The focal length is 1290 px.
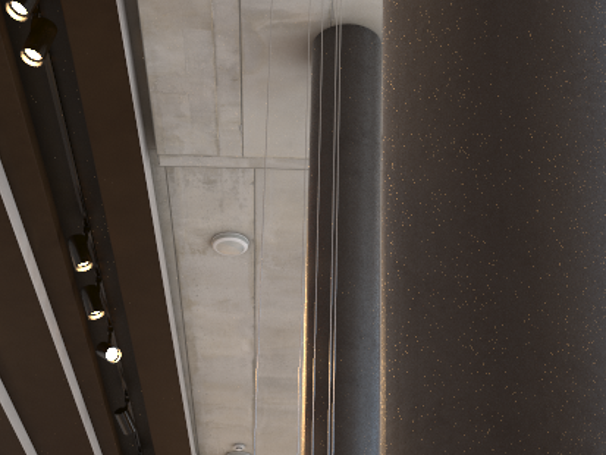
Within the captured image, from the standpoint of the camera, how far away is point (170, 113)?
7.91 metres

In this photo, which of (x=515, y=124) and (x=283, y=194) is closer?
(x=515, y=124)

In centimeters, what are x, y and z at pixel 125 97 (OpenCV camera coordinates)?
(-102, -73, 768)

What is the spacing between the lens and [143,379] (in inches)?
433

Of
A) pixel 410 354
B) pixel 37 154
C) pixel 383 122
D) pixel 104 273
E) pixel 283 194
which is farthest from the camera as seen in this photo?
pixel 104 273

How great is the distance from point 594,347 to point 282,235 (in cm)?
798

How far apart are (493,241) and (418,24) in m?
0.35

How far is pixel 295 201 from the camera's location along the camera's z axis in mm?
8959

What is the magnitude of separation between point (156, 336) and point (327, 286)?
13.5ft

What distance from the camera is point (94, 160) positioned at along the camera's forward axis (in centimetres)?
822

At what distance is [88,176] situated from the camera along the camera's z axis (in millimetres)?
8623

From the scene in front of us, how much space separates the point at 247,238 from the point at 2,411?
115 inches

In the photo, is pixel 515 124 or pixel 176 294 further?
pixel 176 294

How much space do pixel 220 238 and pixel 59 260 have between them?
1.16m

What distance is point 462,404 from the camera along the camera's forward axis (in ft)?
4.47

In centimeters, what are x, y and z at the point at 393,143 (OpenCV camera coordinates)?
(11, -10, 164)

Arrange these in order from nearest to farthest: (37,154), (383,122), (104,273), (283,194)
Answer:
1. (383,122)
2. (37,154)
3. (283,194)
4. (104,273)

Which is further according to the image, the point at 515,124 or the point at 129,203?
the point at 129,203

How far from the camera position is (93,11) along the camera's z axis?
278 inches

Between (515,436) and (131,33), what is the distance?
6434mm

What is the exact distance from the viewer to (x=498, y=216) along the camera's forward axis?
4.77 feet

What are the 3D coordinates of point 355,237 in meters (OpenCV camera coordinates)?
(0.26, 0.05, 6.57)

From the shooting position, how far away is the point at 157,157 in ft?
27.2
